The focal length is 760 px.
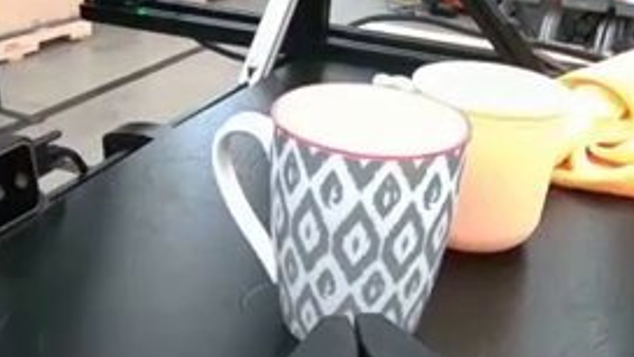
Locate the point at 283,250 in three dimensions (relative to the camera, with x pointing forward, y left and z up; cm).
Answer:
(33.1, 1.5, -3.2)

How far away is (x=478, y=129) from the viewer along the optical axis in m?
0.397

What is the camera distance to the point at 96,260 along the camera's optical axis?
40.2cm

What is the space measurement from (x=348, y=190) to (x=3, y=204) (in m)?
0.219

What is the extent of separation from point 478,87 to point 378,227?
0.155m

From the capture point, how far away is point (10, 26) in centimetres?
305.6

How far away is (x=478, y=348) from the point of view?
0.358m

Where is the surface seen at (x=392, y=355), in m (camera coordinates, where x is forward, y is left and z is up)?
(0.088, -0.009, -0.021)

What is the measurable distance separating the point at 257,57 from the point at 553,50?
13.17 inches

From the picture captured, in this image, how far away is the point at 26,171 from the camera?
424 millimetres

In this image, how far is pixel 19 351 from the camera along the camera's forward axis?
1.073 ft

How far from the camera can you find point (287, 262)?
332 mm

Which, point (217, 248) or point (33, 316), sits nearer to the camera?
point (33, 316)

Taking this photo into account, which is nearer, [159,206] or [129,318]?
[129,318]

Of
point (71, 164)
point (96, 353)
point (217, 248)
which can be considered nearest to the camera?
point (96, 353)

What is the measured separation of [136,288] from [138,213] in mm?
82

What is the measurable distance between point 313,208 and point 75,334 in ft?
0.426

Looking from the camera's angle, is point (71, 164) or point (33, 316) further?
point (71, 164)

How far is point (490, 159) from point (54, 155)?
0.259 m

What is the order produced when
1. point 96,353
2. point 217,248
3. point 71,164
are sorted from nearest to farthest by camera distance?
point 96,353
point 217,248
point 71,164

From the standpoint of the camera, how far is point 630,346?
36.7cm

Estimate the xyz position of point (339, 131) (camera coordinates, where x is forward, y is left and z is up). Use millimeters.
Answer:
(309, -8, 18)

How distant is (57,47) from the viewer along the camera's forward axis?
11.260 ft
